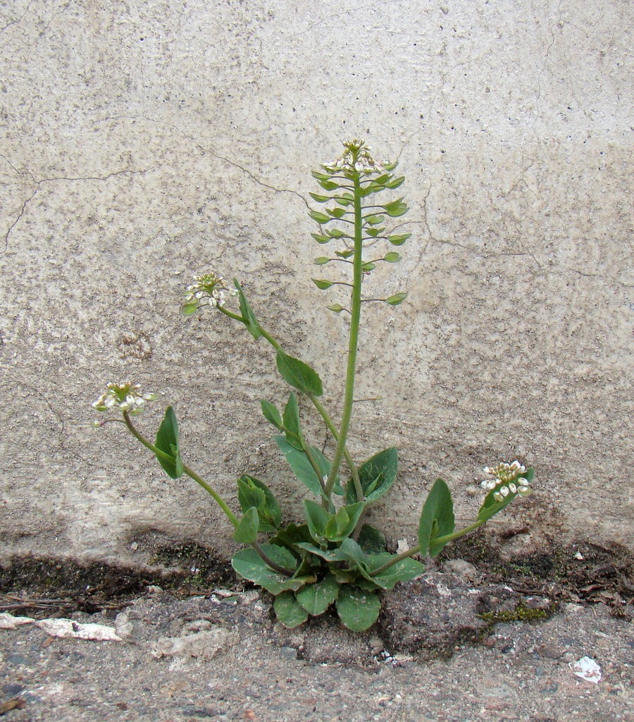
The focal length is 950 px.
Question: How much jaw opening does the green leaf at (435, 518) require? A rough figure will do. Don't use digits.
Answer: one centimetre

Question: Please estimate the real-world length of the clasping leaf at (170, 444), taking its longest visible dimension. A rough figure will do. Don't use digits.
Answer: two centimetres

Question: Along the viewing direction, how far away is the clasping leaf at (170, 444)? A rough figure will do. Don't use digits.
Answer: twenty-five centimetres

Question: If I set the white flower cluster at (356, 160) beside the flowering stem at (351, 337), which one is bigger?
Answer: the flowering stem

